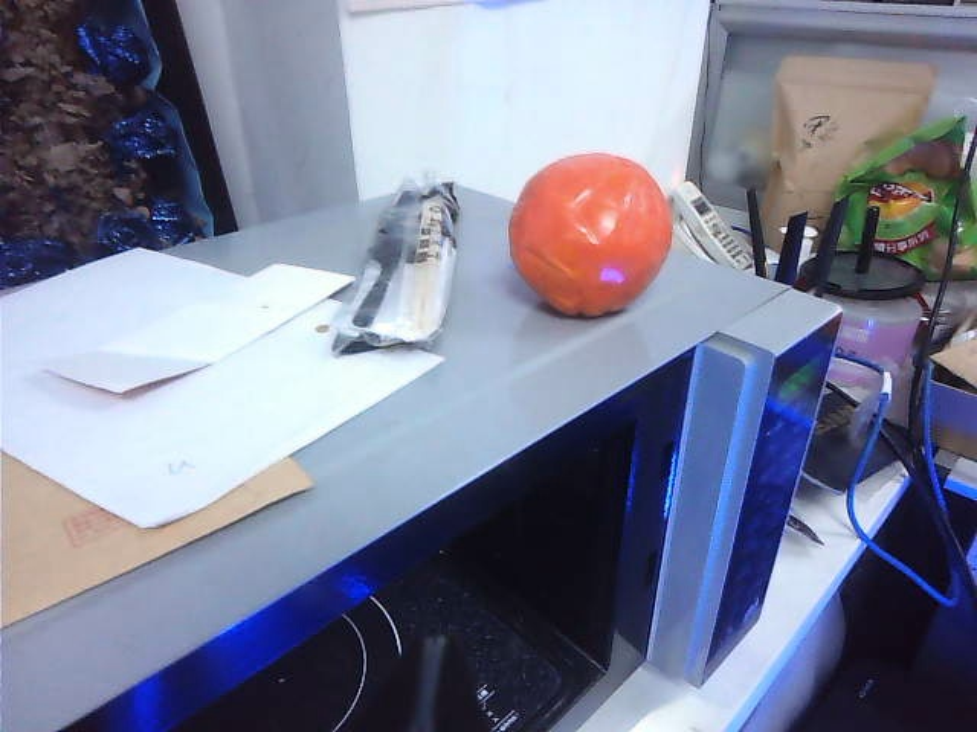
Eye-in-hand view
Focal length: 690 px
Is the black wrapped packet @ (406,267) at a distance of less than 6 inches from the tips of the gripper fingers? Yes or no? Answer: no
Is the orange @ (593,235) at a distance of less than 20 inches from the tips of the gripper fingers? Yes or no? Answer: yes
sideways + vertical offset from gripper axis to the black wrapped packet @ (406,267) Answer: left by 1.7 inches, down by 1.9 inches
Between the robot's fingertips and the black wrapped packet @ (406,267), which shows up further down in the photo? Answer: the robot's fingertips
